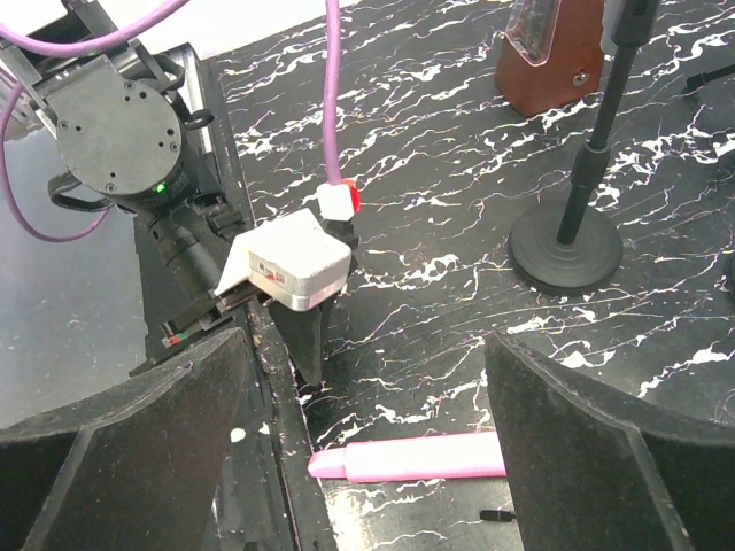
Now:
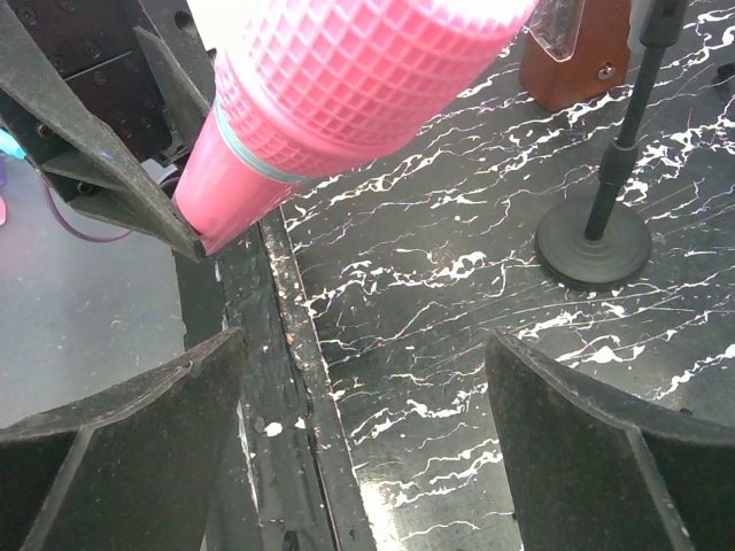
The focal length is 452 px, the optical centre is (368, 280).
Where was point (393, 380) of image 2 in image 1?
[361, 384]
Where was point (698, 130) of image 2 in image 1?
[668, 138]
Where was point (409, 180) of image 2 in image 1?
[383, 181]
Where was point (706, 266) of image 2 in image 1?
[675, 273]
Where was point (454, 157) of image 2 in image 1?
[428, 159]
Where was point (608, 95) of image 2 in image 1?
[581, 102]
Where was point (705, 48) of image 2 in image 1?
[675, 59]
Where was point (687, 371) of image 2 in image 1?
[656, 377]
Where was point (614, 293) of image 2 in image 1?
[586, 298]
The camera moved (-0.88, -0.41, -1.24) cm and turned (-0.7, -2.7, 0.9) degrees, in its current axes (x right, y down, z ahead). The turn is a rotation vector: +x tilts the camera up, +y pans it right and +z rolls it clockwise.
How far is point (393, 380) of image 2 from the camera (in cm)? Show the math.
Match in image 1: (361, 384)
Lens distortion: small
Corrected for the turn = (361, 384) rotated by (0.7, 2.7, -0.9) degrees = (384, 378)
Disparity in x = 384 - 393 = -9 px, too small to triangulate
Depth by eye ≈ 44.8 cm
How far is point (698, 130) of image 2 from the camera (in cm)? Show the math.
Match in image 1: (668, 138)
Lens distortion: small
Corrected for the turn = (668, 138) rotated by (0.7, 2.7, -0.9) degrees = (699, 122)
Disparity in y = 122 - 130 = -8 px, too small to triangulate
Depth by eye ≈ 49.9 cm
